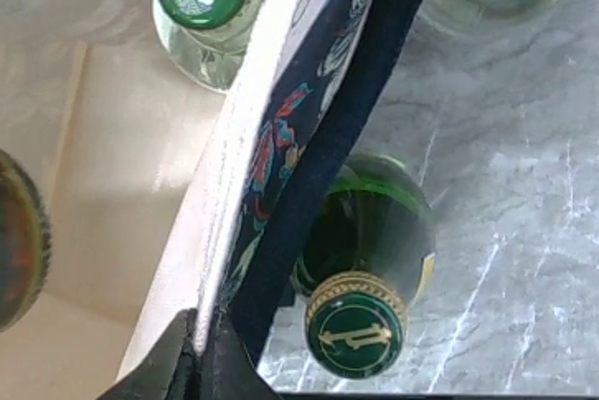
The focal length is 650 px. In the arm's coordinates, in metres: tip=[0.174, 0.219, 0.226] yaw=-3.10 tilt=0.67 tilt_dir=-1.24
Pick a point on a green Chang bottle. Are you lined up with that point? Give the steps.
Green Chang bottle: pixel (370, 283)
Spot straight below the gripper: (308, 191)
Error right in the picture ≈ 0.036 m
Error up in the picture ≈ 0.001 m
Picture right, in the arm's axes = (cos(yaw), sin(yaw)) = (cos(-3.10), sin(-3.10)) = (-0.999, -0.042)
Picture up, in the arm's axes = (-sin(yaw), cos(yaw)) = (0.042, -0.999)
Move = error right · picture right + error up · picture up = 0.036 · (-0.999, -0.042) + 0.001 · (0.042, -0.999) = (-0.036, -0.003) m
Target = tip + move = (0.174, 0.219) + (-0.036, -0.003) = (0.138, 0.216) m
Length of the move = √((-0.036)² + (-0.003)²) = 0.036 m
Lined up (within 0.02 m)? 0.036 ≥ 0.02, so no
